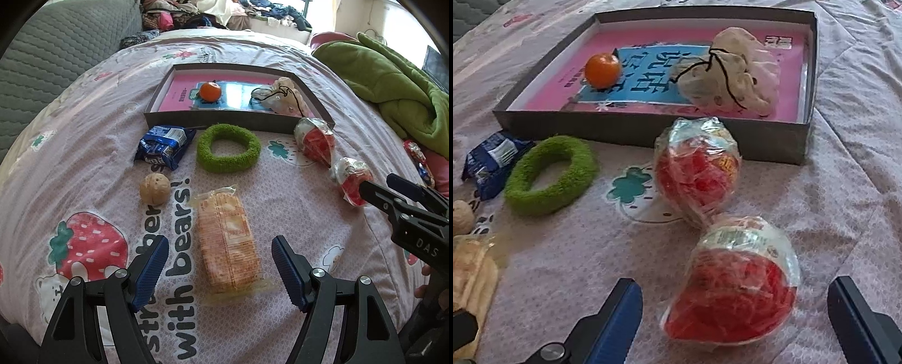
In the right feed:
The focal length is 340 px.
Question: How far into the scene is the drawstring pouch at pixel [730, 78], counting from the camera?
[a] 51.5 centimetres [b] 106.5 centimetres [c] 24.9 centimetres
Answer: c

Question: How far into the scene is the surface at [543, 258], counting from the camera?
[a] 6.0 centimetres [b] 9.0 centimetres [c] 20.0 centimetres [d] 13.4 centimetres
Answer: c

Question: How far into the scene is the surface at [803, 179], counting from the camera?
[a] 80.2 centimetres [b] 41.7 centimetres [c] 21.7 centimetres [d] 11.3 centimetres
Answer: c

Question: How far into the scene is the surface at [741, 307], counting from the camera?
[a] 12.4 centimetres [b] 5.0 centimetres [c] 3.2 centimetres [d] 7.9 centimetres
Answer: a

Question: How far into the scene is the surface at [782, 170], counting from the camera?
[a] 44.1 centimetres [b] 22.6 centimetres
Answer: b

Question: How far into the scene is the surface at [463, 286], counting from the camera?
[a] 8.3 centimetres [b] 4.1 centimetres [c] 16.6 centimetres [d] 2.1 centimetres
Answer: c

